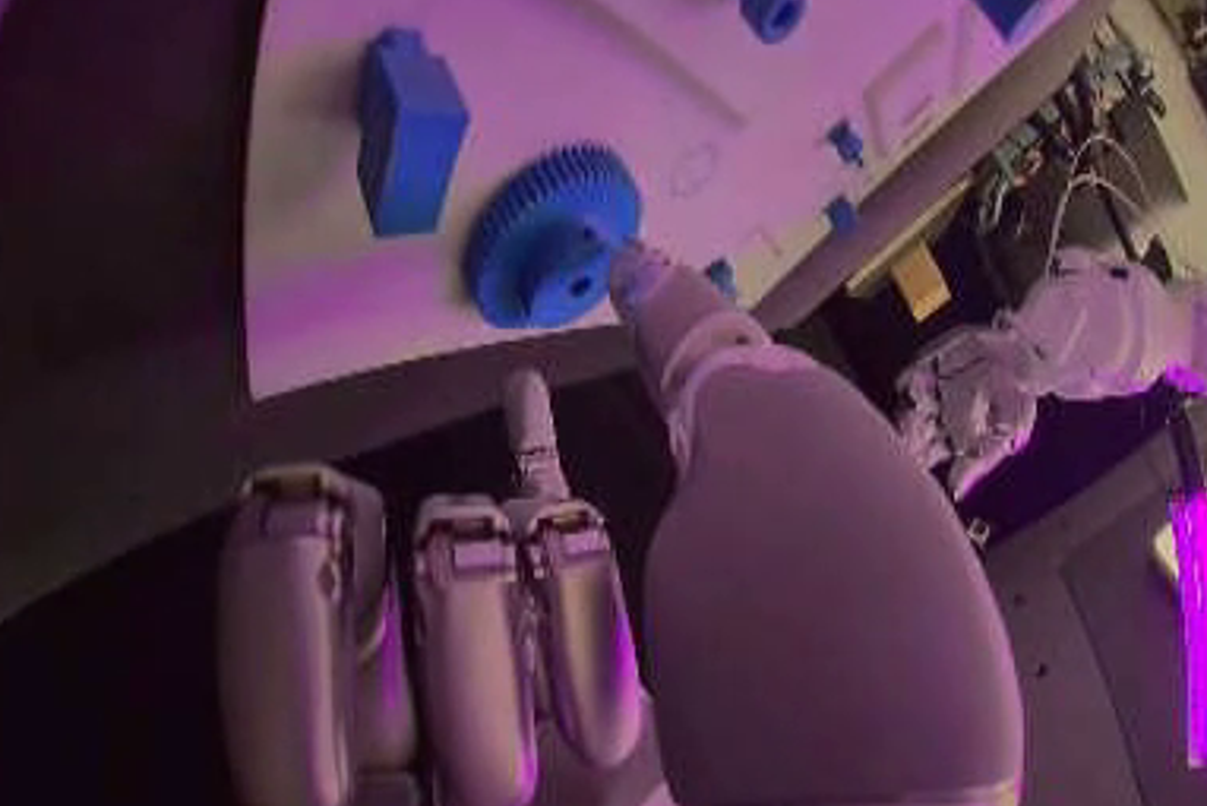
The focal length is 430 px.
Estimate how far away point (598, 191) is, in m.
0.115
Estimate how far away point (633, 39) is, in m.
0.086
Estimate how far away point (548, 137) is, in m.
0.101
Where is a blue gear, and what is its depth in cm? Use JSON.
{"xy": [541, 251], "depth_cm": 11.6}
